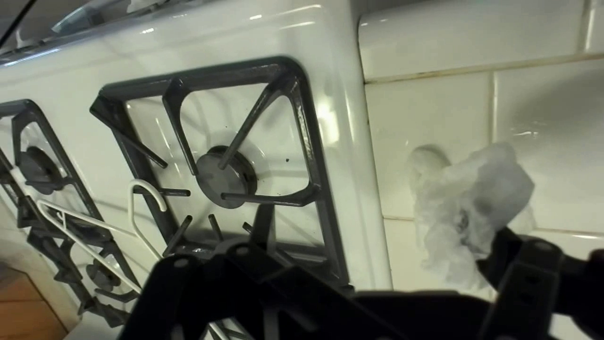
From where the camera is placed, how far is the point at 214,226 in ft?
1.335

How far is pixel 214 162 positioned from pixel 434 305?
0.947 feet

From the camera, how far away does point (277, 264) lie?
0.344 ft

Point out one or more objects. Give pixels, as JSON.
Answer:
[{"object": "crumpled white tissue", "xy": [500, 184]}]

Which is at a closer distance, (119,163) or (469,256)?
(469,256)

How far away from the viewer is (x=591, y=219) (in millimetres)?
220

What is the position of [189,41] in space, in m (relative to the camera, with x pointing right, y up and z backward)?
(-0.099, 0.113, -0.299)

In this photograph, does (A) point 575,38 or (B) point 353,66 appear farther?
(B) point 353,66

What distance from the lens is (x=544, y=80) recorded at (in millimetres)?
198

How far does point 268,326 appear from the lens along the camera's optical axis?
0.319 ft

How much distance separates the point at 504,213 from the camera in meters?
0.142

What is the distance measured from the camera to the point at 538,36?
0.190m

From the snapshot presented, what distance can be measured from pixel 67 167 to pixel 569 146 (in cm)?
58.8

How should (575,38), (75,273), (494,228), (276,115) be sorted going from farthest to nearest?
(75,273) > (276,115) > (575,38) > (494,228)

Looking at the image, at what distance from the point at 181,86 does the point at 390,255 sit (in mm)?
247

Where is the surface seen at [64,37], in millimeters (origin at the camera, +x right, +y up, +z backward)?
(-271, 154, -392)

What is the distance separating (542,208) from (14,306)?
104.5 cm

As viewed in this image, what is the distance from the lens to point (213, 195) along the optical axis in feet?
1.226
